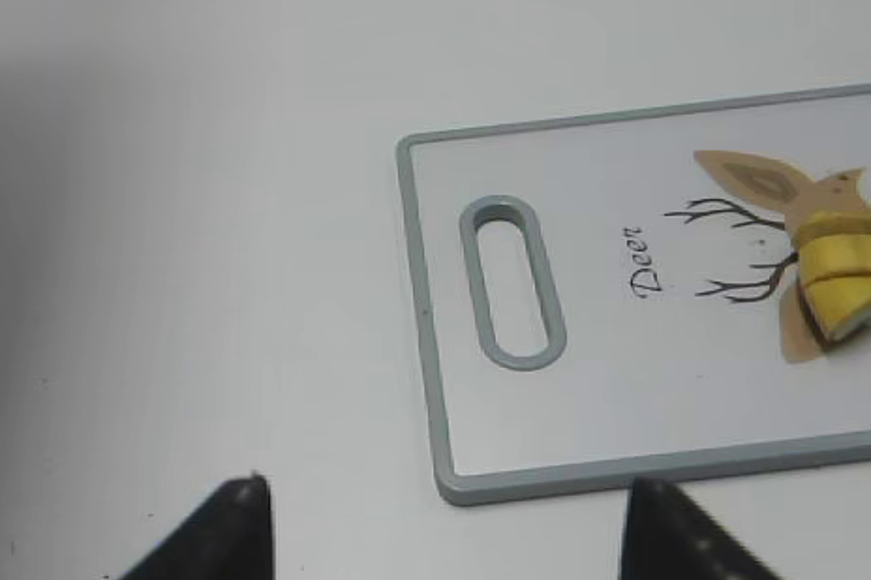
Q: Determine whether the speckled grey handle at [485, 209] is narrower than 9cm. Return a boolean.
A: true
